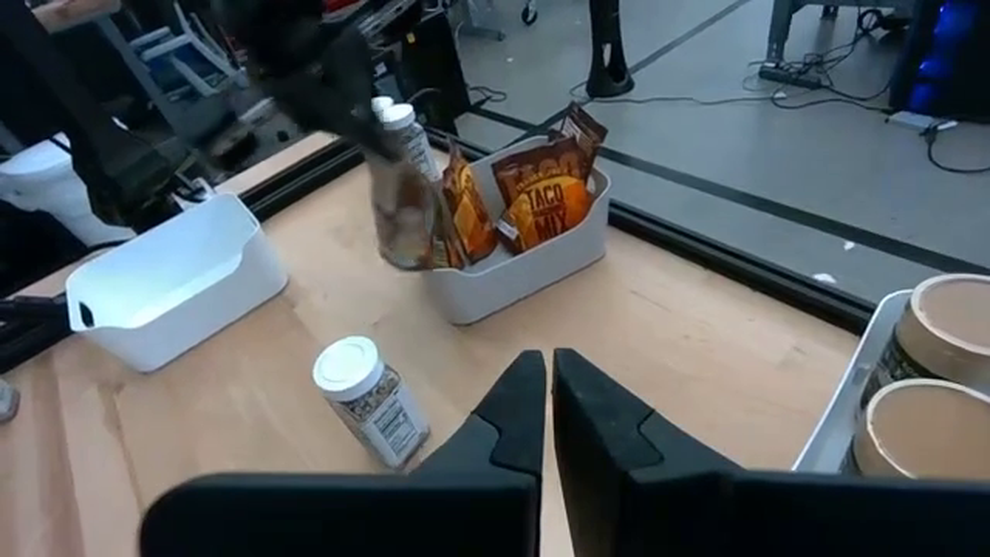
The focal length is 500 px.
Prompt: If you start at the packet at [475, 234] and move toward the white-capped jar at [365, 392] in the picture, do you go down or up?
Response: down

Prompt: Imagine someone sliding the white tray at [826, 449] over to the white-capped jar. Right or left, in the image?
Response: left

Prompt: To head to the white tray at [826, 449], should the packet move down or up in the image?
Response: down

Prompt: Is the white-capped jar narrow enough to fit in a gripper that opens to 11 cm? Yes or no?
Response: Yes.

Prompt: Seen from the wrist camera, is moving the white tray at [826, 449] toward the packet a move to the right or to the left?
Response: left

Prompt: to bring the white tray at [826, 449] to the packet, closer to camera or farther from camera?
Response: farther

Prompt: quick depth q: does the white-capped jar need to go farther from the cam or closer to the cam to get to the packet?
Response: farther

